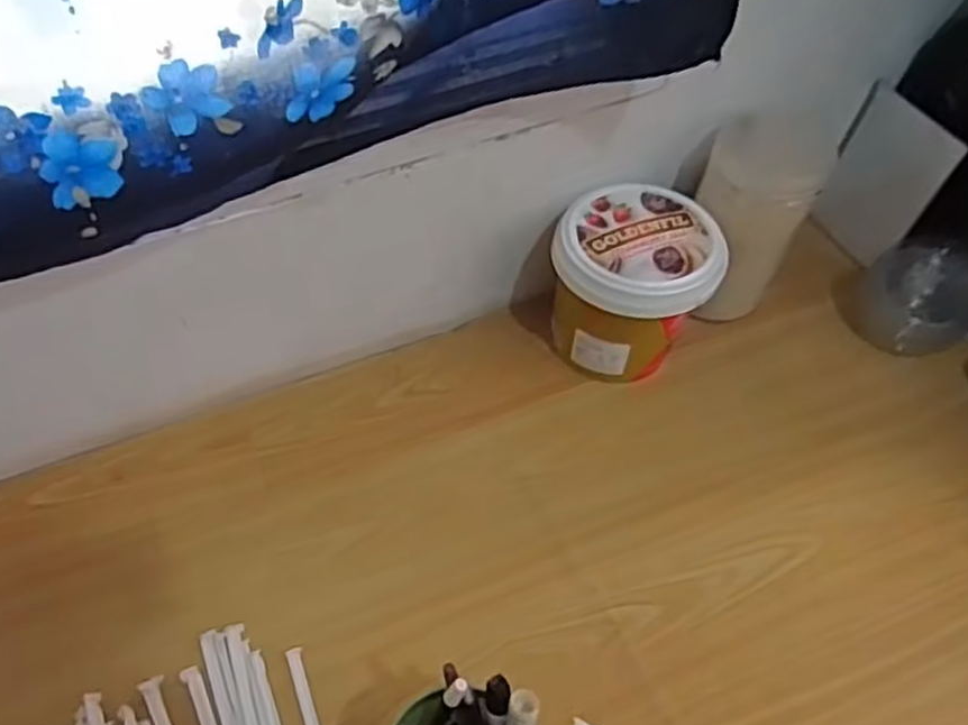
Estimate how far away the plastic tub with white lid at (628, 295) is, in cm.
69.0
